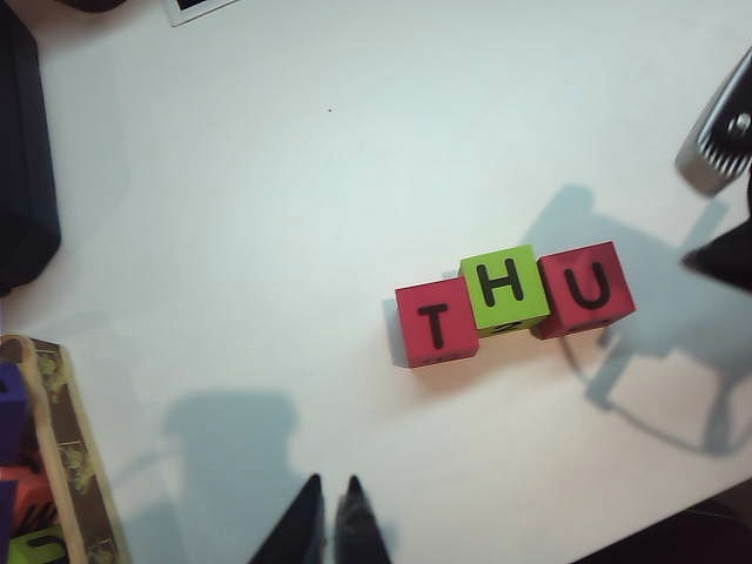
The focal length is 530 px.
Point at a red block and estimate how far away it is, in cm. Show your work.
Location: (437, 320)
Edges: (430, 284), (445, 361)
Apparent size = sqrt((445 - 430)^2 + (361 - 284)^2) = 78 px
Actual size ≈ 5.5 cm
Distance from the camera = focal length * actual size / apparent size = 530 * 5.5 / 78 = 37.4 cm
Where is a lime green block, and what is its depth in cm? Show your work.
Location: (502, 279)
Edges: (471, 300), (541, 280)
Apparent size = sqrt((541 - 471)^2 + (300 - 280)^2) = 73 px
Actual size ≈ 5.0 cm
Distance from the camera = focal length * actual size / apparent size = 530 * 5.0 / 73 = 36.3 cm
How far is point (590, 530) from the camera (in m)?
0.368
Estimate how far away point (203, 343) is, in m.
0.426
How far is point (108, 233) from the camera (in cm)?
45.9
